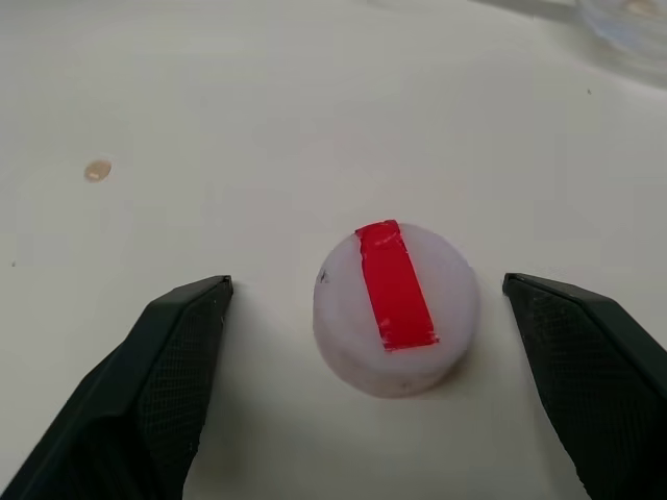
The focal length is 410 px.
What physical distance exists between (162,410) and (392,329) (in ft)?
0.143

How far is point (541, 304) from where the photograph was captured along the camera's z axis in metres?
0.082

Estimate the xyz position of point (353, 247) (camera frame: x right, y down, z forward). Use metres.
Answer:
(0.006, -0.001, 0.092)

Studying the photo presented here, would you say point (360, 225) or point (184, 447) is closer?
point (184, 447)

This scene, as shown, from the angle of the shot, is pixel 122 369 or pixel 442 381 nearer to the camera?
pixel 122 369

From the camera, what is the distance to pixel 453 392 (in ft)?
0.296

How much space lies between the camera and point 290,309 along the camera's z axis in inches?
3.98

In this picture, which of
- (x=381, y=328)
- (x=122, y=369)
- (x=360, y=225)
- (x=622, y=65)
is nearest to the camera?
(x=122, y=369)

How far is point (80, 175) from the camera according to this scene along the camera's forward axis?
0.433 feet

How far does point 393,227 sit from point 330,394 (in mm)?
39

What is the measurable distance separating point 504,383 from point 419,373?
24 mm

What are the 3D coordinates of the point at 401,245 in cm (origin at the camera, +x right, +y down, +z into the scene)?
(1.6, -0.1, 8.9)

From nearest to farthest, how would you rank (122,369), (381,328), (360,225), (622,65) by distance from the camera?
(122,369) → (381,328) → (360,225) → (622,65)

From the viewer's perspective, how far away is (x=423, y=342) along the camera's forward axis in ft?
0.266

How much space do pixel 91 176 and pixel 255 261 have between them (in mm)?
68

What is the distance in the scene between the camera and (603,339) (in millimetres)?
66

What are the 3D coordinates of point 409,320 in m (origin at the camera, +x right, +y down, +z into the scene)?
(0.016, 0.014, 0.082)

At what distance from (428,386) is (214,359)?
0.150ft

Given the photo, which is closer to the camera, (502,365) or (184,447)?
(184,447)

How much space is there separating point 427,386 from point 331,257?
0.115ft

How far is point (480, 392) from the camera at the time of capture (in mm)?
90

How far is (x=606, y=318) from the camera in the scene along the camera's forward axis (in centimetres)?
6.9

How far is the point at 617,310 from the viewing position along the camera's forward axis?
7.0 cm
